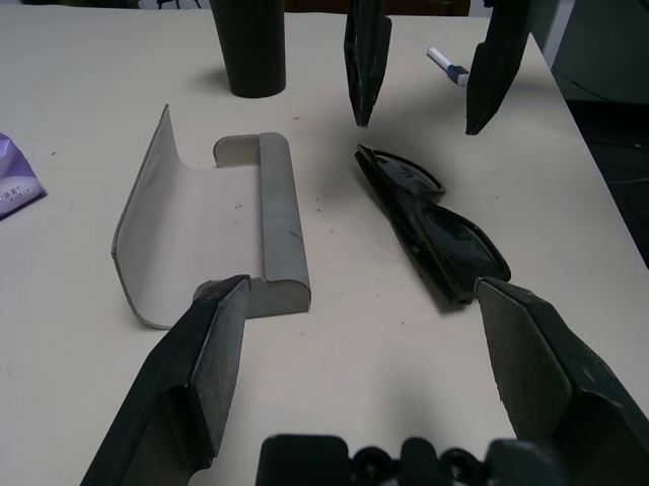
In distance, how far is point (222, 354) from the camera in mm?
95

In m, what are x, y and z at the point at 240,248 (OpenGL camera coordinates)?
(-0.051, -0.002, -0.239)

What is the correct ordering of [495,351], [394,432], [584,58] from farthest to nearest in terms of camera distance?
[584,58]
[394,432]
[495,351]

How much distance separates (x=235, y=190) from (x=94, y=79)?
12.63 inches

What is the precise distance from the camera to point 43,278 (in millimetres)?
225

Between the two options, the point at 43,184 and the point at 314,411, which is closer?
the point at 314,411

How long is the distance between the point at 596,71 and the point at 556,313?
2224 mm

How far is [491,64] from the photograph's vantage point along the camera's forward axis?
196 mm

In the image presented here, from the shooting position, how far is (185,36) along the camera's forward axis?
590 mm

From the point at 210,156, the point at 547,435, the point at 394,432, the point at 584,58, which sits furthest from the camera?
the point at 584,58

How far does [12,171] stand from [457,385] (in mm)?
300

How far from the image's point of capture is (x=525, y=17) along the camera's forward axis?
186 mm

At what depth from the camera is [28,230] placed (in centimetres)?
25.9

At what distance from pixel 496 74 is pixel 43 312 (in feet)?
0.86

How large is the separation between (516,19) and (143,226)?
21.0cm

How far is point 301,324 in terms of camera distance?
0.20 meters

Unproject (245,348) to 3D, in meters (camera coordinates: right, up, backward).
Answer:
(-0.038, -0.049, -0.186)

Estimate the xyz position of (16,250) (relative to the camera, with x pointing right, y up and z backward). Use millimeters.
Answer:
(-192, -3, -243)

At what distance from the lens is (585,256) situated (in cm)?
22.2

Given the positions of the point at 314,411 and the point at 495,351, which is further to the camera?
the point at 314,411

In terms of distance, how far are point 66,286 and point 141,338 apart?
0.217ft

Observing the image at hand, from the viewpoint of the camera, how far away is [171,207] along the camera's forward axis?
0.868 ft

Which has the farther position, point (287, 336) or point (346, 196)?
point (346, 196)
